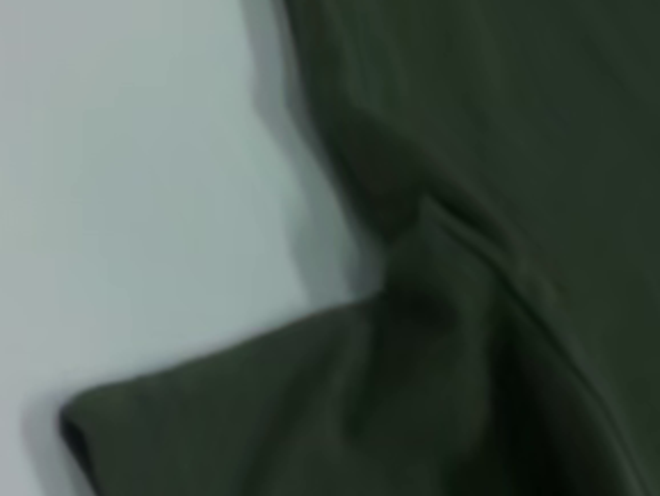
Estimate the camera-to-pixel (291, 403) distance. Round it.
About 25 cm
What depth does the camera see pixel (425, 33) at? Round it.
About 34 cm
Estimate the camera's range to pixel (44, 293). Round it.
About 24 cm
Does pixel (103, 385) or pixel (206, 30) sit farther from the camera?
Pixel (206, 30)
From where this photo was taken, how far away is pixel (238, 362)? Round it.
About 25 cm
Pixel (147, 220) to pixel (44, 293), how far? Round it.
About 3 cm
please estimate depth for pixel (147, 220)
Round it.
About 26 cm
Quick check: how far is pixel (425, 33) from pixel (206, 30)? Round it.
About 6 cm
